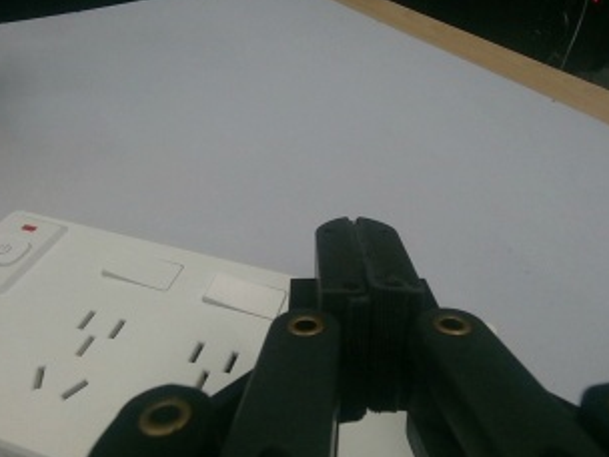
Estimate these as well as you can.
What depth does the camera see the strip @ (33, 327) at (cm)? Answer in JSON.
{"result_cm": 15.5}
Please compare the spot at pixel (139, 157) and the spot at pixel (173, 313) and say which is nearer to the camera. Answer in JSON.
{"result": "spot at pixel (173, 313)"}
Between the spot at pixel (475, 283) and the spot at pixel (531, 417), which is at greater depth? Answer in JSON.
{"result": "spot at pixel (475, 283)"}
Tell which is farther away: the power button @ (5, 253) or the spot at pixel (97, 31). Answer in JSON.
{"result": "spot at pixel (97, 31)"}
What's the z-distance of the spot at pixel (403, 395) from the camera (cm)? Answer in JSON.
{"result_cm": 7.9}
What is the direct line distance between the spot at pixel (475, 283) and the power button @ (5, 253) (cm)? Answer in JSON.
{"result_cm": 20.5}
